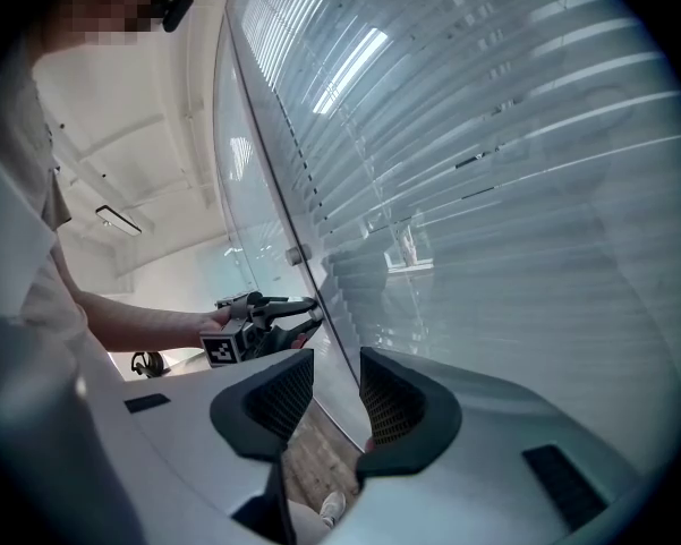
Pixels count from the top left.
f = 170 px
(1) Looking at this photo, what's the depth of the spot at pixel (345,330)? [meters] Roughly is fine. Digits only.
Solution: 0.30
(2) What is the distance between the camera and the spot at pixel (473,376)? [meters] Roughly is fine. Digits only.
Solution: 0.14
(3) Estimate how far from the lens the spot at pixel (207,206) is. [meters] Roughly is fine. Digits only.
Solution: 3.23
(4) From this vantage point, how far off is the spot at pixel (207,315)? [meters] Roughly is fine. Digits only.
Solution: 0.25
